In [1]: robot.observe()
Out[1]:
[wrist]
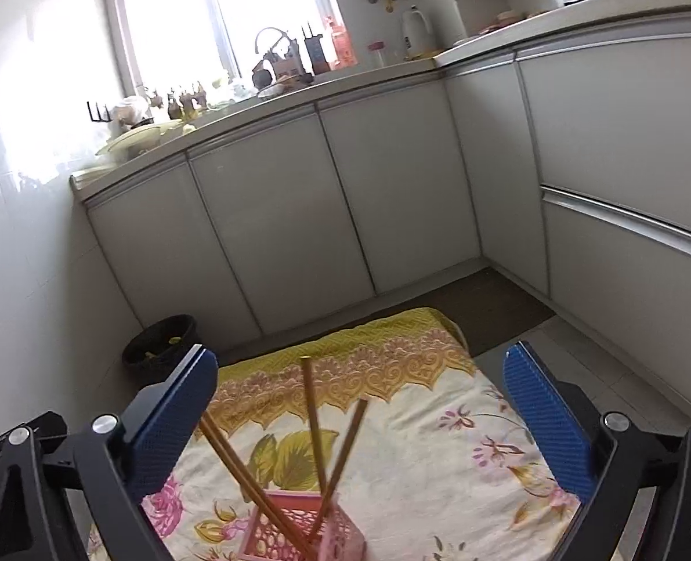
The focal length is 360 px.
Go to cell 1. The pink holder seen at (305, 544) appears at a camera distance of twenty-six centimetres.
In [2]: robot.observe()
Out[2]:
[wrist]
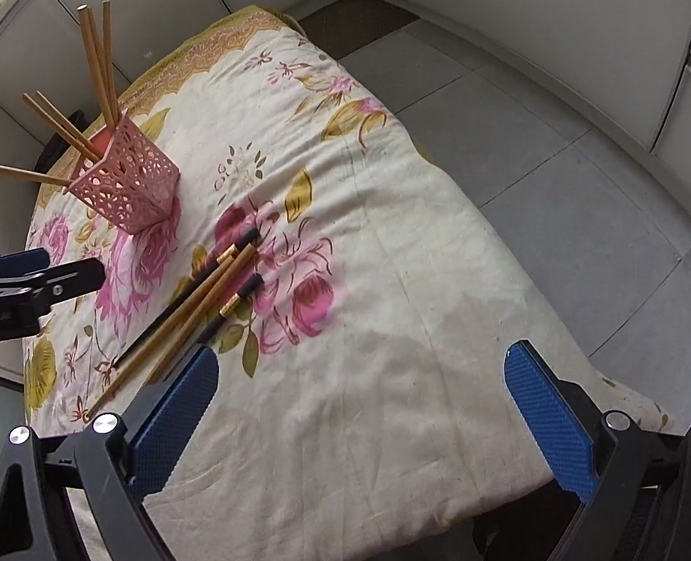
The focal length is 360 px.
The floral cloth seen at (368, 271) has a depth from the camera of twenty-three centimetres.
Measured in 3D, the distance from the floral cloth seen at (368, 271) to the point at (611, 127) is fifty-seven centimetres.
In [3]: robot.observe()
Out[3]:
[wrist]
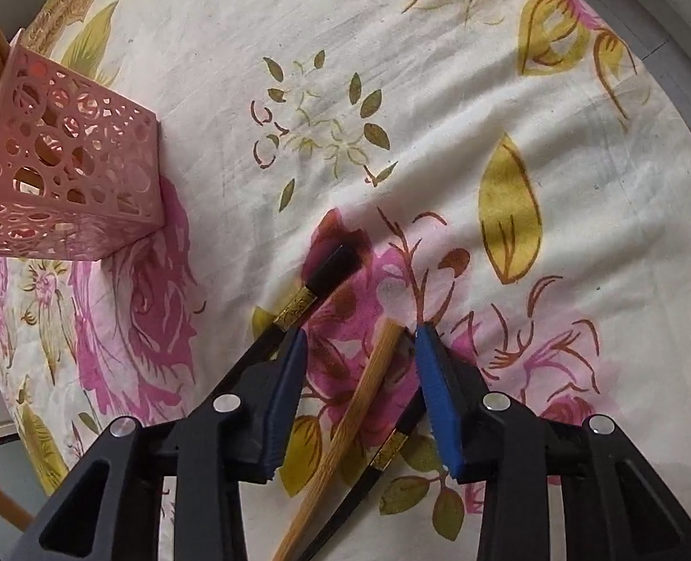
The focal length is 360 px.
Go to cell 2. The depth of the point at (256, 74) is thirty-nine centimetres.
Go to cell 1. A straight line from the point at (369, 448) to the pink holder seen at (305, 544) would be seventeen centimetres long.
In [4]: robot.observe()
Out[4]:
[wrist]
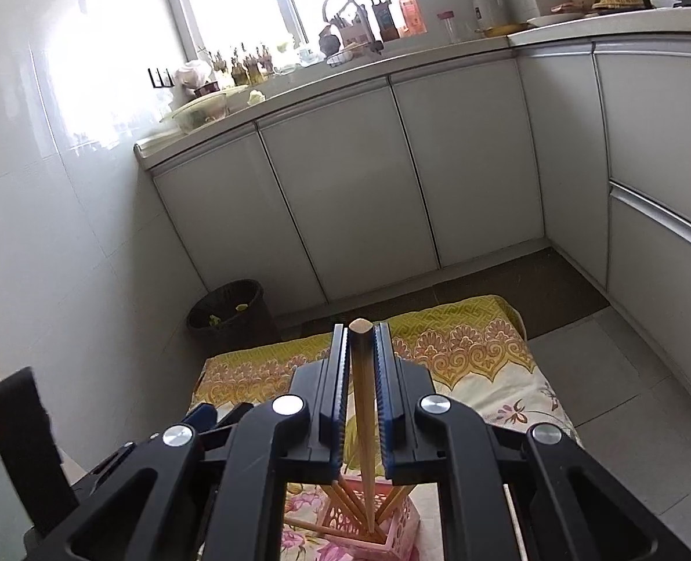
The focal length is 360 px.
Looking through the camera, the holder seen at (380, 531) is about twenty-eight centimetres away.
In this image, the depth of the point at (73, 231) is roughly sixty-five centimetres.
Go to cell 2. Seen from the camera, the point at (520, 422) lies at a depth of sixteen centimetres.
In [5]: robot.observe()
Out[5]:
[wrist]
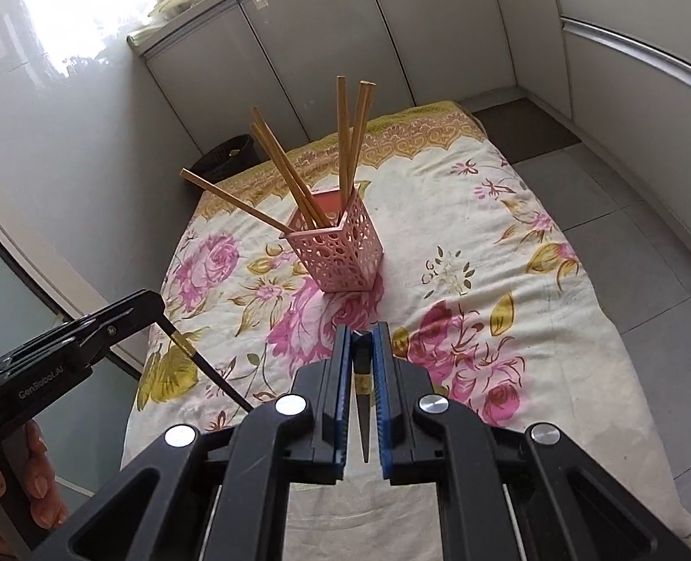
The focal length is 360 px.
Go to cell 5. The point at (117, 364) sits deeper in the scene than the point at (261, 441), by forty-nine centimetres.
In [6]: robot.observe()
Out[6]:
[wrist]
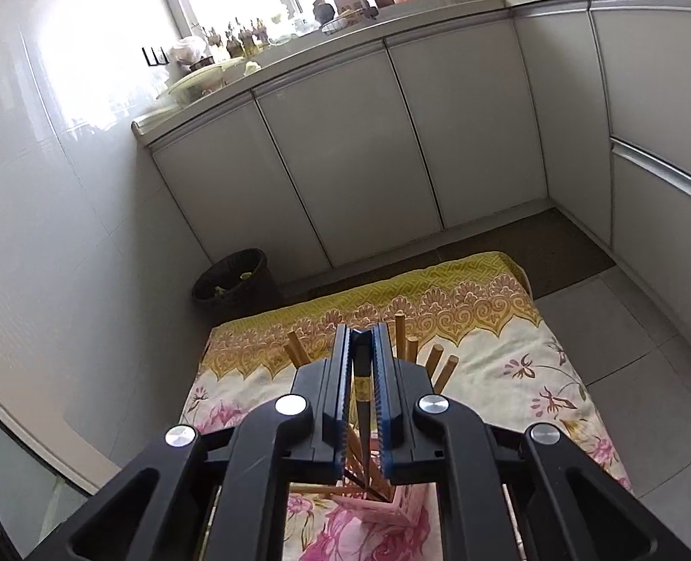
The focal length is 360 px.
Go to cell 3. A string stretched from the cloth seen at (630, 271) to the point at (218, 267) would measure seventeen centimetres.
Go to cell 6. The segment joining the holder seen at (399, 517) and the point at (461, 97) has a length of one hundred two centimetres.
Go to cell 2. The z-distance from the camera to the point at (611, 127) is forty-six centimetres.
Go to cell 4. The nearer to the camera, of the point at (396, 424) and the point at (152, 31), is the point at (396, 424).
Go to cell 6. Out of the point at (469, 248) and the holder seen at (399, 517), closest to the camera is the holder seen at (399, 517).
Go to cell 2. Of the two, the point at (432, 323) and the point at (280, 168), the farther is the point at (280, 168).
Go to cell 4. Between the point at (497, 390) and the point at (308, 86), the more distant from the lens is the point at (308, 86).
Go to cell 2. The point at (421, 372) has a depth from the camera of nineteen centimetres.
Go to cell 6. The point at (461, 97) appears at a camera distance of ninety-one centimetres.
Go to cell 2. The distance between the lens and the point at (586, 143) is fifty-two centimetres.
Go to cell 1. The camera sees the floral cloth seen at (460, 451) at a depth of thirty-six centimetres.
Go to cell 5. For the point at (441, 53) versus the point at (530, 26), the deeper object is the point at (441, 53).
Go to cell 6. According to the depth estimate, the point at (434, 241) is one hundred twenty centimetres from the camera.
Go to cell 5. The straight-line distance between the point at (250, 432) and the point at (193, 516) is two centimetres.
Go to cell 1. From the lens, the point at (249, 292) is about one hundred eleven centimetres away.
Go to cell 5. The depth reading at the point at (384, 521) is twenty-four centimetres.
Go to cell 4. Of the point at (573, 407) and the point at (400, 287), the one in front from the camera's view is the point at (573, 407).
